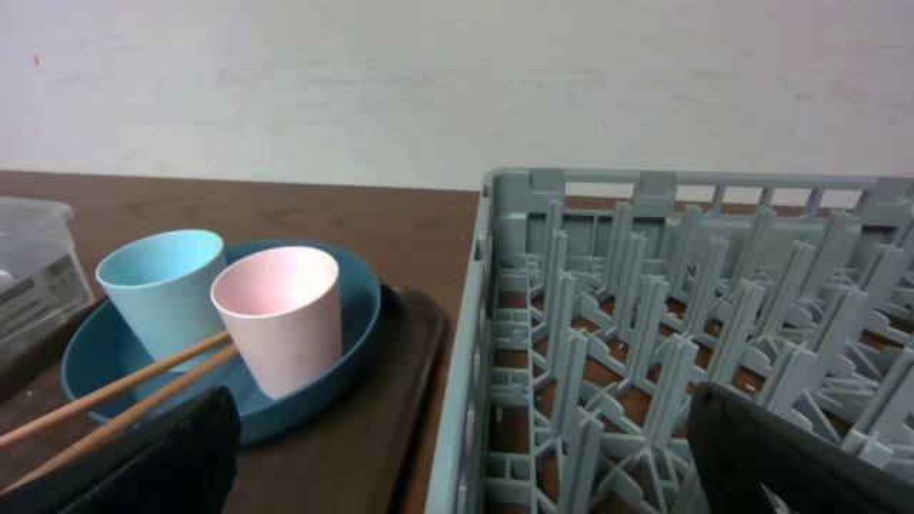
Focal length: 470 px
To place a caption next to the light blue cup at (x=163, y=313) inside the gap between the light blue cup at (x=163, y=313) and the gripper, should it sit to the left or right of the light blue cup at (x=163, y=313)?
Right
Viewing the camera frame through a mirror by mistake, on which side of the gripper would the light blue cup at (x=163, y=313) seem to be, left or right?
Right
